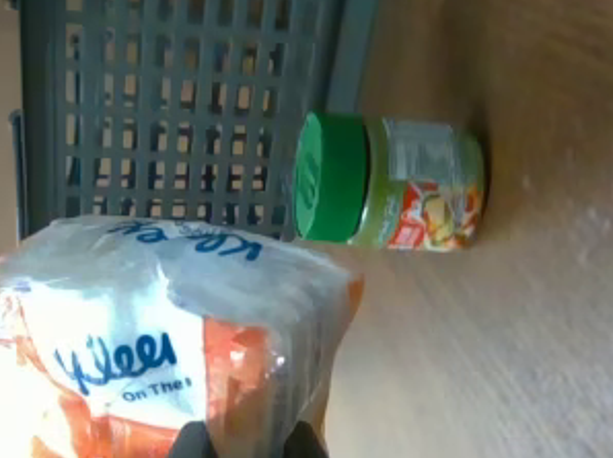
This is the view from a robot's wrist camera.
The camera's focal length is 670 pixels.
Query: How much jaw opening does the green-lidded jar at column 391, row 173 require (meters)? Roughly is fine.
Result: 0.06 m
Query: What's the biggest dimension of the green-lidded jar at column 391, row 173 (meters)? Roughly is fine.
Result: 0.09 m
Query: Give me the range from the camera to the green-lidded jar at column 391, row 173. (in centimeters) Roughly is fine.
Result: 31 cm
